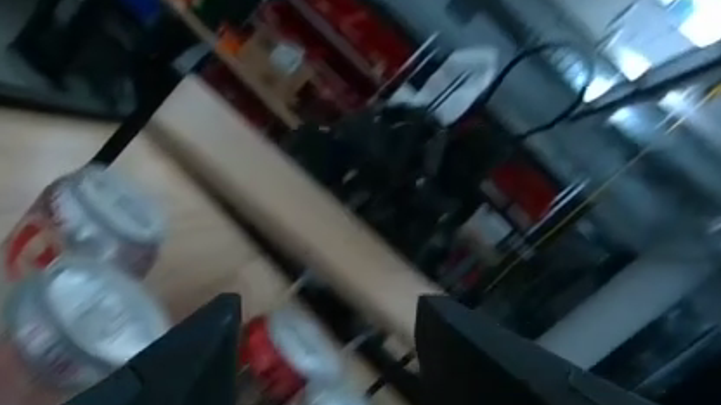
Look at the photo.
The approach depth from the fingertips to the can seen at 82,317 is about 77 millimetres.
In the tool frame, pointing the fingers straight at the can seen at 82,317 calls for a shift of 80 millimetres to the left and 42 millimetres down.
